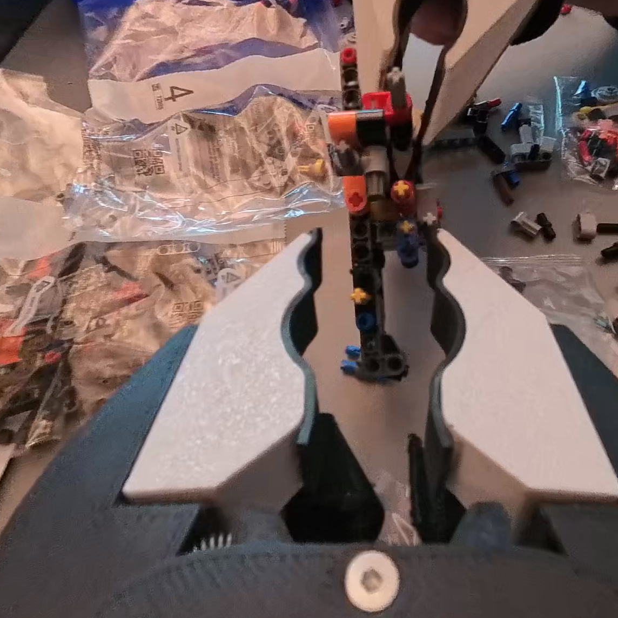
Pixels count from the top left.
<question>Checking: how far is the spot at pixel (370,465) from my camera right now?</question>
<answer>approx. 7.7 in</answer>
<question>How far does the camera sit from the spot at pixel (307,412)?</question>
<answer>approx. 3.0 in</answer>
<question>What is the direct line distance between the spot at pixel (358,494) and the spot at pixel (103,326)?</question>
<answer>approx. 6.0 in</answer>
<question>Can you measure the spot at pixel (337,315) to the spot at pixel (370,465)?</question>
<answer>approx. 3.0 in</answer>
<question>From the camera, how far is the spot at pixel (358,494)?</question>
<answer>approx. 7.4 in</answer>
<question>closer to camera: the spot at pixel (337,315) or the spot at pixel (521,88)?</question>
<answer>the spot at pixel (337,315)</answer>
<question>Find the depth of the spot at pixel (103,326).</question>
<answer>approx. 9.5 in</answer>
